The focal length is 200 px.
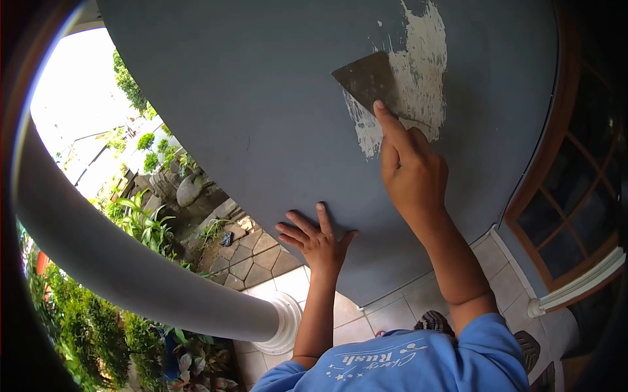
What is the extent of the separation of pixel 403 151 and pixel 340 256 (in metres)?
0.263

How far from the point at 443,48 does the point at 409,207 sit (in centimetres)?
24.3

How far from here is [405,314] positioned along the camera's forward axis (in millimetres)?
1143

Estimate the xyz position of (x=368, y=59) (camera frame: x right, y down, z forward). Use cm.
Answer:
(5.3, -16.5, 18.8)

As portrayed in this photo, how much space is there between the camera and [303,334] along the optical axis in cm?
35.1

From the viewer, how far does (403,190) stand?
0.682 ft

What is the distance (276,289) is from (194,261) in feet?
3.699

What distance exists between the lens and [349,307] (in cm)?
127.7

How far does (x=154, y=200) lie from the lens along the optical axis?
7.925 ft

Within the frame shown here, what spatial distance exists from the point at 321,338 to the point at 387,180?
1.119 ft

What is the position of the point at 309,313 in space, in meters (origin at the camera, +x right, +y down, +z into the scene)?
(-0.028, 0.229, 0.364)

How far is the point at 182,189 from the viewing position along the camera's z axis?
266.7cm

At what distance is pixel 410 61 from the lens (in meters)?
0.201

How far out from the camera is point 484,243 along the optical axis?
1179mm

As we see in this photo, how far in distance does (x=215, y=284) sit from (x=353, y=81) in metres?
1.090

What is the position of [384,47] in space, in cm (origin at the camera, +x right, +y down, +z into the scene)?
(7.3, -18.3, 18.1)

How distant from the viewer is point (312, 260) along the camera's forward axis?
383 mm
